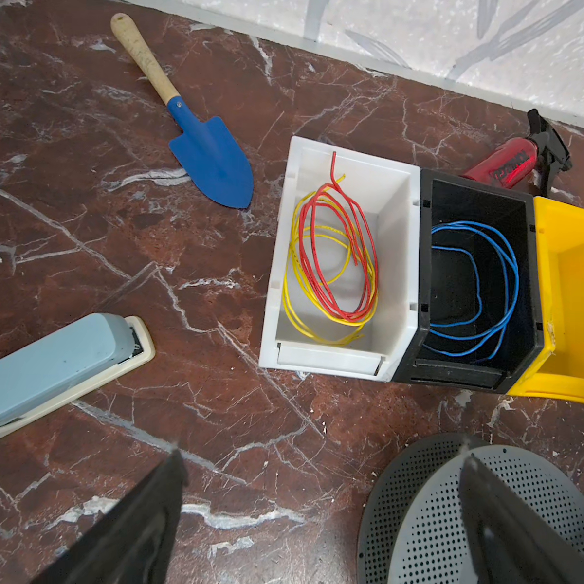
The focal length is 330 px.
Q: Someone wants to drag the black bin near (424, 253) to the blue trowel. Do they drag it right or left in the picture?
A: Left.
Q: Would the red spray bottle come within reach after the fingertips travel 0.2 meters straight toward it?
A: No.
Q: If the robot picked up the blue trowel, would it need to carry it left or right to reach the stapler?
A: Left.
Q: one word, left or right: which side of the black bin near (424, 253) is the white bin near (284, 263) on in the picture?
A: Left.
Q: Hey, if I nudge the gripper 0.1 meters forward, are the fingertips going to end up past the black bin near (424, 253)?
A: No.
